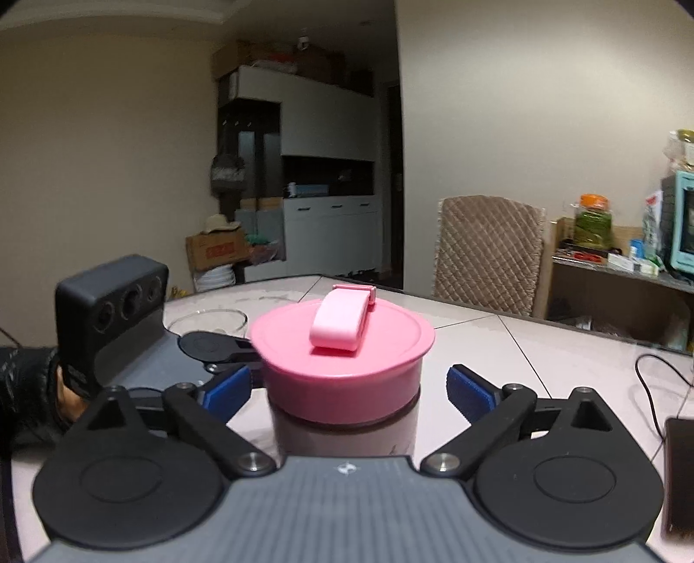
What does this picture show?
A round container with a pink lid stands on a white table between the black jaws of a gripper, with a room in the background.

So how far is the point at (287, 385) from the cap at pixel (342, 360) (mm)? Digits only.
26

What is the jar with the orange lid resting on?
The jar with the orange lid is on a shelf unit at the right.

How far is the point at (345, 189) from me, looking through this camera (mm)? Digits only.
3092

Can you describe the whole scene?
A gripper with black jaws points at a pink-lidded container on a white table marked with dark lines, and another black and grey gripper-like device reaches in from the left. Behind the table are a chair with a quilted, diamond-patterned back and a cluttered shelf unit. Further back, white cabinets and cardboard boxes stand near a plain wall.

